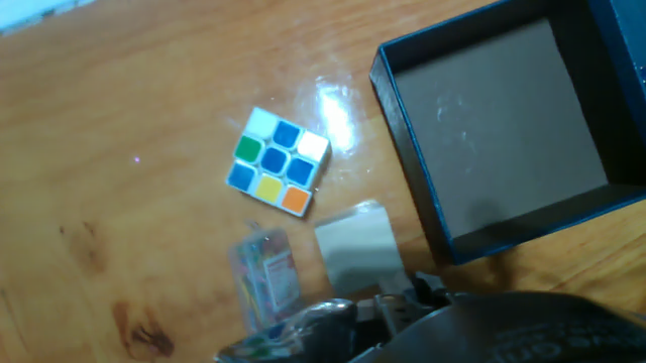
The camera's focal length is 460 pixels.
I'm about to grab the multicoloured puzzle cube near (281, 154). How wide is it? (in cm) 5.7 cm
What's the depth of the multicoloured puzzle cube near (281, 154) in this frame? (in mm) 298 mm
